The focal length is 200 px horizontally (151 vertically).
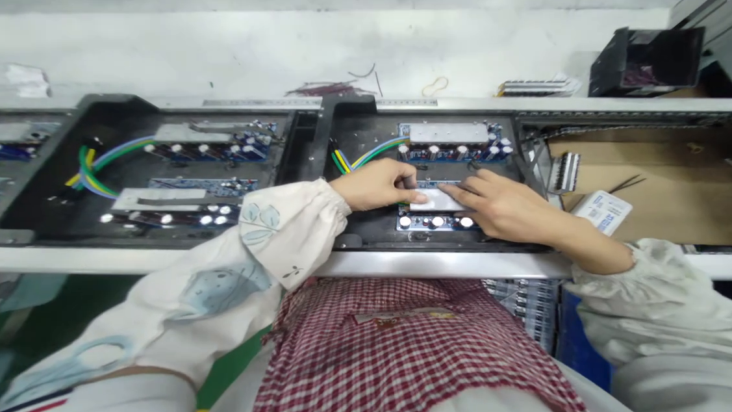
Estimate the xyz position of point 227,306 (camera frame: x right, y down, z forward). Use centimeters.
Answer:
(-11.5, 11.4, 20.2)

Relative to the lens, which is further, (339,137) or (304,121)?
(304,121)

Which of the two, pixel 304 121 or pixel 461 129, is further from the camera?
pixel 304 121

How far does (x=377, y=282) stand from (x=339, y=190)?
0.690 ft

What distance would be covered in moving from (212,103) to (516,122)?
1.652 feet

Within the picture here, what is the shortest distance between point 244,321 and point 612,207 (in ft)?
1.84

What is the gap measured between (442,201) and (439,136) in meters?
0.12

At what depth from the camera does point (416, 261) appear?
1.021ft

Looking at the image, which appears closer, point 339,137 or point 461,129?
point 461,129

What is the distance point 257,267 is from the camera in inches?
7.58

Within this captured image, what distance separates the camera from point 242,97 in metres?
0.43

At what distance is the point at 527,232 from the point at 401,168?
0.15m

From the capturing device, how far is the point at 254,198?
0.21m

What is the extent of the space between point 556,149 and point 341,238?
492mm

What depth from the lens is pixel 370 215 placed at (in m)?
0.28

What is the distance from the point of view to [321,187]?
0.657 feet

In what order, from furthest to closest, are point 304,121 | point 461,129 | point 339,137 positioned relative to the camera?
point 304,121 > point 339,137 > point 461,129

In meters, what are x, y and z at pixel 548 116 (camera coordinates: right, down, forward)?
(0.308, -0.200, 0.289)

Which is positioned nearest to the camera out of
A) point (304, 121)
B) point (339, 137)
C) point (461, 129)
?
point (461, 129)

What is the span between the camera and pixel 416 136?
272mm

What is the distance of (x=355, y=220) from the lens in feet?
0.92

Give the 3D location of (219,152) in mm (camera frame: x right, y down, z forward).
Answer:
(-214, -107, 347)

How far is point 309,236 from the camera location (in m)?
0.20
